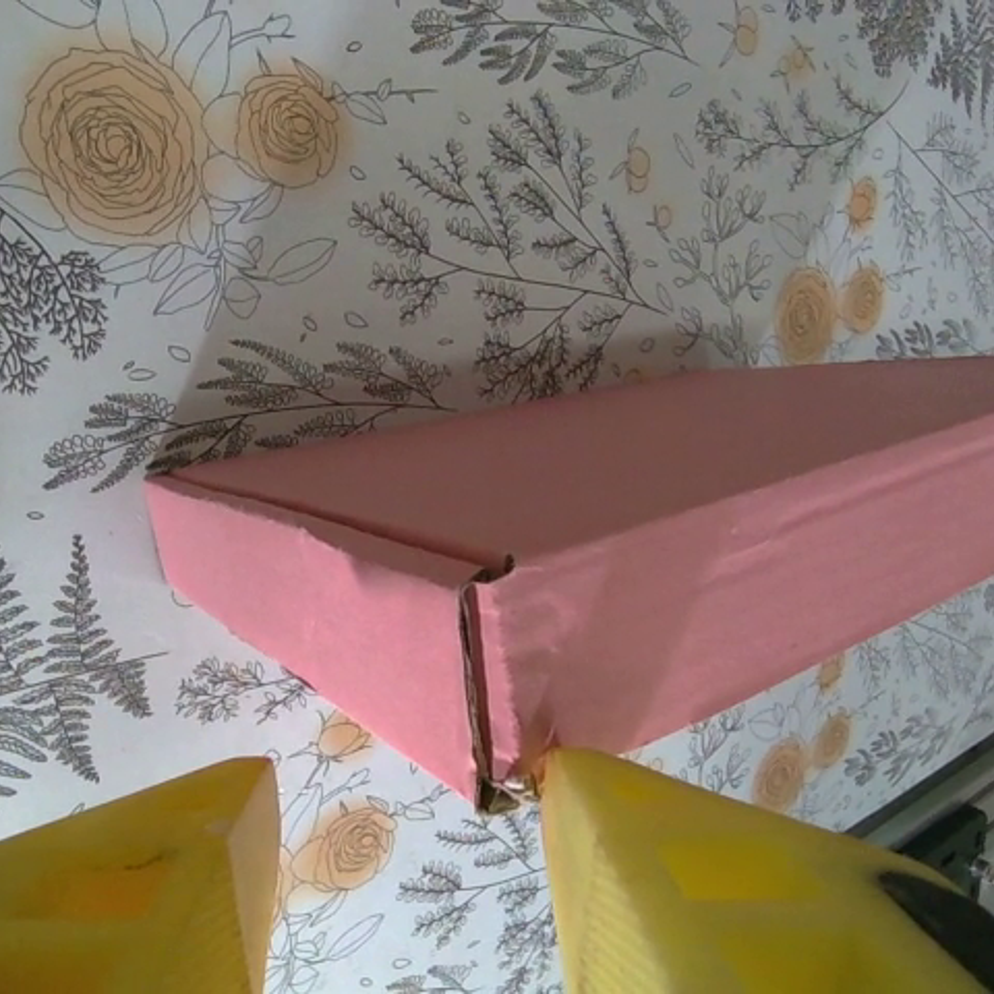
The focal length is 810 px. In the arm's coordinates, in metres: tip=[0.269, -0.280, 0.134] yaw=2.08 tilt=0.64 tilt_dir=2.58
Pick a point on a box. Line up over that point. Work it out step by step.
Box: at (721, 518)
Going straight down, the gripper lands at: (135, 579)
Offset right in the picture ≈ 0.039 m
Offset up in the picture ≈ 0.030 m
Picture right, in the arm's axes = (cos(yaw), sin(yaw)) = (cos(2.08), sin(2.08)) = (-0.487, 0.873)
Picture up, in the arm's axes = (-sin(yaw), cos(yaw)) = (-0.873, -0.487)
Move = offset right × picture right + offset up × picture up = 0.039 × (-0.487, 0.873) + 0.030 × (-0.873, -0.487) = (-0.045, 0.019) m
Target = tip + move = (0.269, -0.280) + (-0.045, 0.019) = (0.224, -0.261) m
Length of the move = √((-0.045)² + 0.019²) = 0.049 m
Already lined up (within 0.02 m)? 0.049 ≥ 0.02, so no
